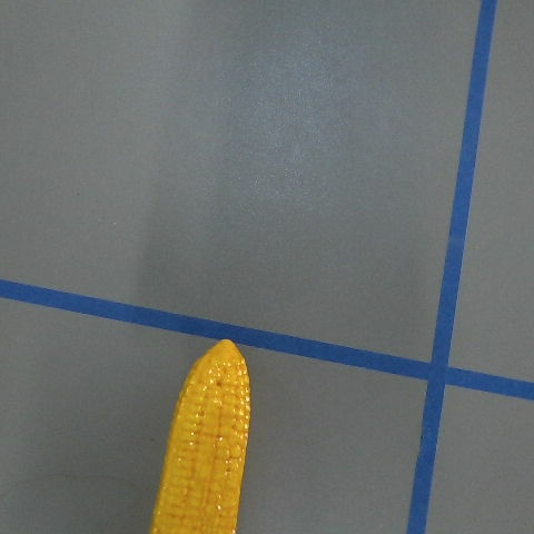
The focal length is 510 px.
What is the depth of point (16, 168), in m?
0.30
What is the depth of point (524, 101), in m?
0.32
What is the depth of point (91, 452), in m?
0.28
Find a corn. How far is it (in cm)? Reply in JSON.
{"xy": [200, 483], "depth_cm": 24.5}
